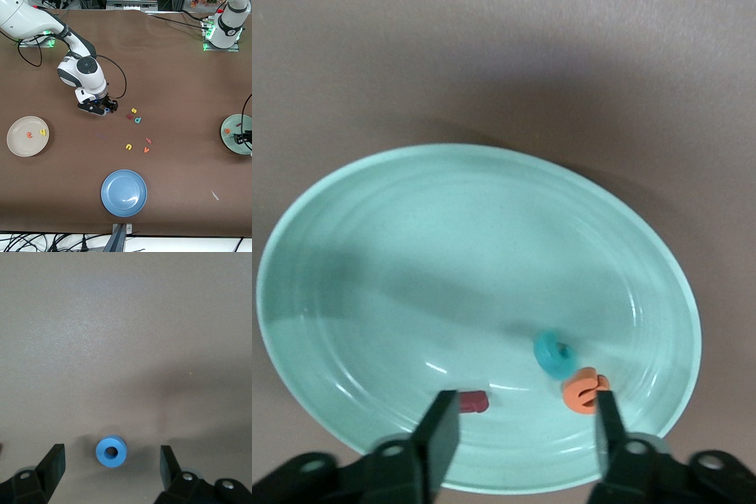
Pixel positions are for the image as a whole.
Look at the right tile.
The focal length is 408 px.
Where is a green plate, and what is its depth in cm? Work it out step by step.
Location: (402, 264)
Opposite edges: (272, 232), (687, 403)
Size in the image = √((687 − 272)² + (403 − 232)²) = 449 px
True size ≈ 19.1 cm
Distance = focal length × true size / size in the image = 408 × 19.1 / 449 = 17.4 cm
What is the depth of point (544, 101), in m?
0.155
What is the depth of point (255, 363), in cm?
22.9
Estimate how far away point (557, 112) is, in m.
0.157
